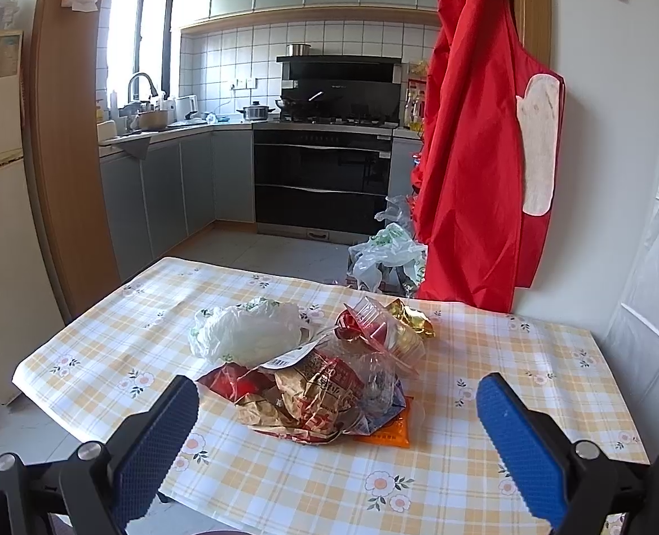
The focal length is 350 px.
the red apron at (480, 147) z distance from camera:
23.8 inches
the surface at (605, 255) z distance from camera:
24.1 inches
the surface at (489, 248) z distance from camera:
26.5 inches
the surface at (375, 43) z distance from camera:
85.2 inches
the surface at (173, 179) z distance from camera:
73.4 inches
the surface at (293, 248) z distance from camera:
86.8 inches
